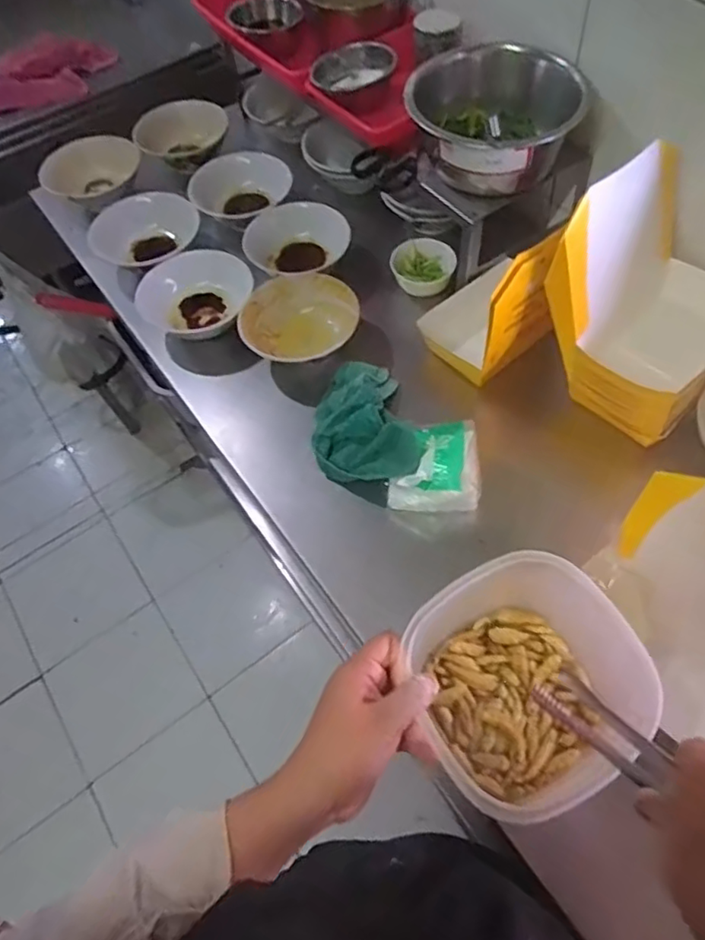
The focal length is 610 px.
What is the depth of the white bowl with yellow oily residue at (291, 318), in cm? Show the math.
Edge pixels: (237, 318), (360, 318)
True size ≈ 16.7 cm
Size in pixels = 360 - 237 = 123 px
Depth = focal length · true size / size in pixels = 610 · 16.7 / 123 = 82.8 cm
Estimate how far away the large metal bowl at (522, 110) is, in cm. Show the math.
Edge pixels: (403, 104), (590, 104)
True size ≈ 22.7 cm
Size in pixels = 590 - 403 = 187 px
Depth = focal length · true size / size in pixels = 610 · 22.7 / 187 = 74.0 cm
